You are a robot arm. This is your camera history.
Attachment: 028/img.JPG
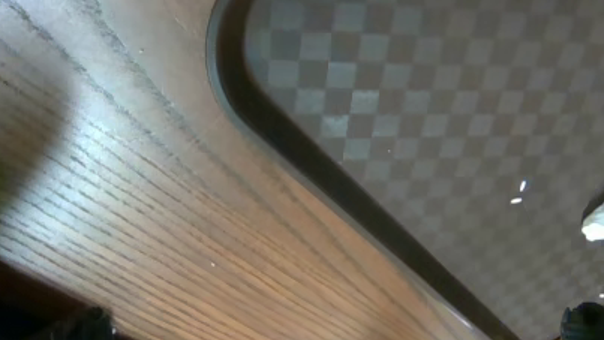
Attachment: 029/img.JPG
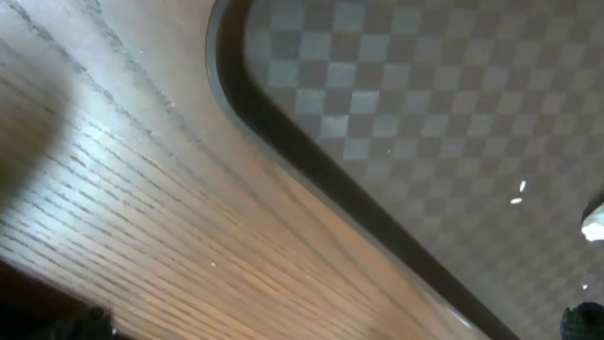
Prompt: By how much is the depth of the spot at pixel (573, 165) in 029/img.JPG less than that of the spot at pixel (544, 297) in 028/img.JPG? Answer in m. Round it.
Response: 0.07

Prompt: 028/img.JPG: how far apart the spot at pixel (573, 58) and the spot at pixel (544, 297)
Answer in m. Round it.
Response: 0.18

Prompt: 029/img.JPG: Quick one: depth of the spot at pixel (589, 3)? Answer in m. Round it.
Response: 0.21

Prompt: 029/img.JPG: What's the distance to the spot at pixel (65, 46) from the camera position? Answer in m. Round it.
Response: 0.18

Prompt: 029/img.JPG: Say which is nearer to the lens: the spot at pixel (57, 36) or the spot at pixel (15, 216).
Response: spot at pixel (57, 36)

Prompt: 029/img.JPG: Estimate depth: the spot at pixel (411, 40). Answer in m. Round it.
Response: 0.20

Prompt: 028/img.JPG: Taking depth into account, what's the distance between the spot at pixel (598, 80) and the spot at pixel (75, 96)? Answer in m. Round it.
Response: 0.24

